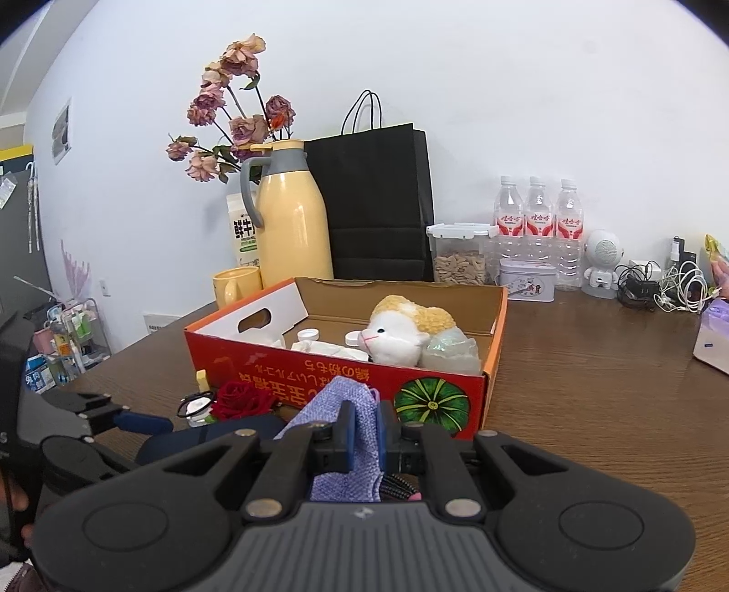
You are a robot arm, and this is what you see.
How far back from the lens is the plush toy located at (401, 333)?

12.6 in.

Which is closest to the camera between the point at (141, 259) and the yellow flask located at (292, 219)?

The yellow flask located at (292, 219).

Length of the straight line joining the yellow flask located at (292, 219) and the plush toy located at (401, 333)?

13.6 in.

